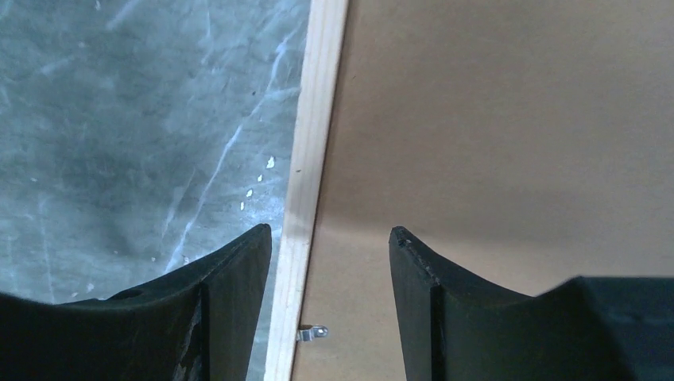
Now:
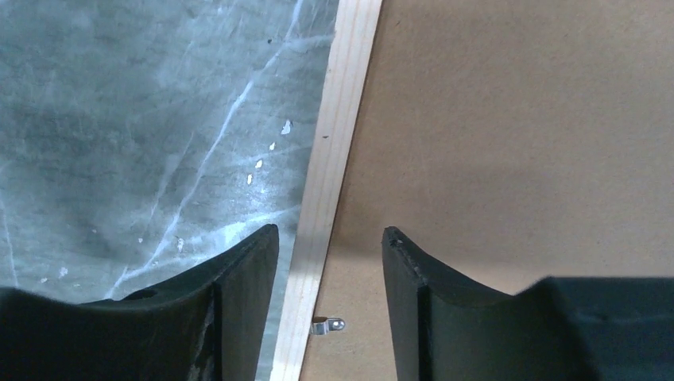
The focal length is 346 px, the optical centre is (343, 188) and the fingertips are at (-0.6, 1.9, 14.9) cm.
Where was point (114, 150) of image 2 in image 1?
[131, 184]
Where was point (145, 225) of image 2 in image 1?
[157, 246]
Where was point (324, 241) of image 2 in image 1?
[304, 257]
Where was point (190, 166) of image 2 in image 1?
[193, 196]
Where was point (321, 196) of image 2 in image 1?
[298, 219]
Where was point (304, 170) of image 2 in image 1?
[286, 197]
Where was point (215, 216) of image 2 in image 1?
[215, 237]
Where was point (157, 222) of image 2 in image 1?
[167, 243]
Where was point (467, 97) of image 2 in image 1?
[426, 133]
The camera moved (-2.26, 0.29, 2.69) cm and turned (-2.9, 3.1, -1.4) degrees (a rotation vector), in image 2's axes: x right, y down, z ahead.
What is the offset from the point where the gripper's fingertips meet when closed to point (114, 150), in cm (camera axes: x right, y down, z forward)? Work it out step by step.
Match in image 1: (131, 184)
Lens distortion: small, but the parallax is too slight for a reliable depth
Estimated depth ≈ 15.8 cm
Right of the camera ≈ -10.6 cm
Down from the camera ≈ -1.8 cm
From the fingertips = (right, down, depth) − fingertips = (-10.6, -1.8, 15.8) − (-0.6, 1.9, 14.9) = (-10.0, -3.7, 0.9) cm
Between the fingers? no
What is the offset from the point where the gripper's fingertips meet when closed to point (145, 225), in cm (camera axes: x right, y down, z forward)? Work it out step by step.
Match in image 1: (157, 246)
Lens distortion: small
With the camera's turn undone = (157, 246) rotated by (2.9, -3.1, 1.4) degrees = (132, 225)
Disparity in x = 132 − 145 = -13 px
Pixels from centre = 132 − 343 = -211 px
Depth = (focal length × move right − pixels from centre × move ahead) ÷ disparity = (346 × (-2.26) − (-211) × 2.69) ÷ (-13) = (-781.96 − (-567.59)) ÷ (-13) = -214.37 ÷ (-13) = 16.5 cm
Right of the camera = (x − centre x) × depth ÷ focal length = (145 − 343) × 16.5 ÷ 346 = -9.4 cm
Down from the camera = (y − centre y) × depth ÷ focal length = (225 − 188) × 16.5 ÷ 346 = 1.8 cm
From the fingertips = (right, down, depth) − fingertips = (-9.4, 1.8, 16.5) − (-0.6, 1.9, 14.9) = (-8.8, -0.1, 1.6) cm
Between the fingers? no
